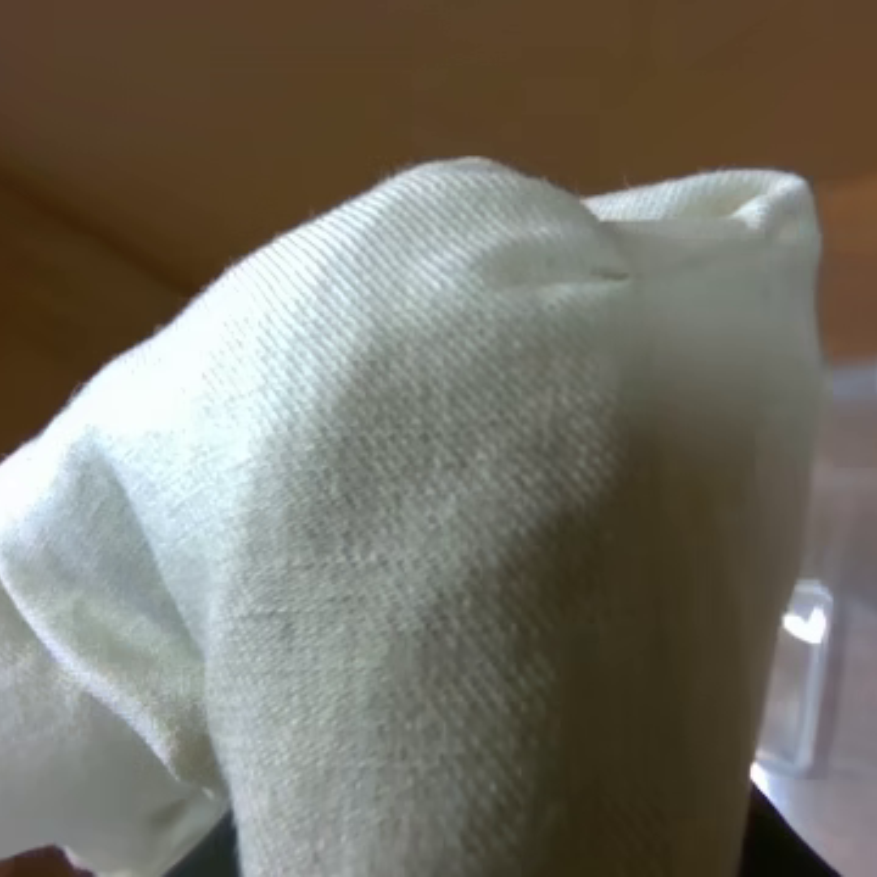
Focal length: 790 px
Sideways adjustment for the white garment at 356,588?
12 mm left
